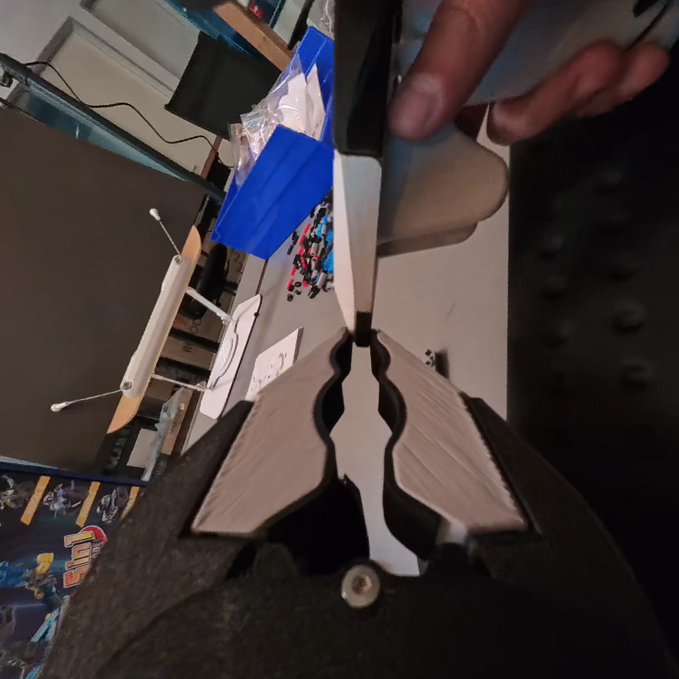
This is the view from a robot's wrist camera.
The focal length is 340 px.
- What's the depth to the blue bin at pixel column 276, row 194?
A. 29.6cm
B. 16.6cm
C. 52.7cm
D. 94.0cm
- C
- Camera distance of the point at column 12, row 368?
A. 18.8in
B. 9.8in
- A
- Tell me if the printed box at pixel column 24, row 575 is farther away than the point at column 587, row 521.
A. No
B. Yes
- B
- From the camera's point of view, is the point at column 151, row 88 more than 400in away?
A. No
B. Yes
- A
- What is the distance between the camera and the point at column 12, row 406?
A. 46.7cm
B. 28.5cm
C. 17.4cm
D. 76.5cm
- A
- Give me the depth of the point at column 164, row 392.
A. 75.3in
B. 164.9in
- B
